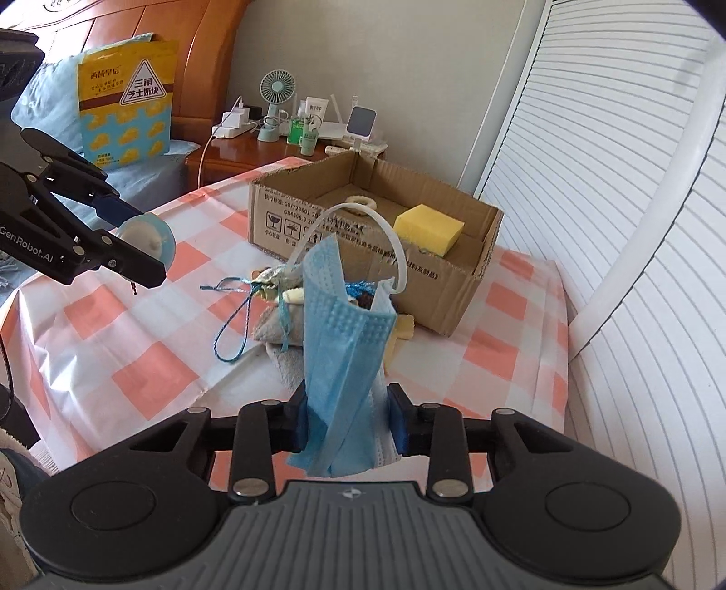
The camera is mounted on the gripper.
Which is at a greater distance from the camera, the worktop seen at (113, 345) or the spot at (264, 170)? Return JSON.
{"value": "spot at (264, 170)"}
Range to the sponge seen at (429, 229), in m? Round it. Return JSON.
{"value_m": 0.39}
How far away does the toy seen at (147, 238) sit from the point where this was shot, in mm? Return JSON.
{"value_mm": 174}
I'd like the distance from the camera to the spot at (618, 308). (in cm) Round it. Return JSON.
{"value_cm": 33}
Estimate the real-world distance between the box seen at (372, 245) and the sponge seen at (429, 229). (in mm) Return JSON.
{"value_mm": 117}
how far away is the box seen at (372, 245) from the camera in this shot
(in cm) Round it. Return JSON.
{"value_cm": 30}
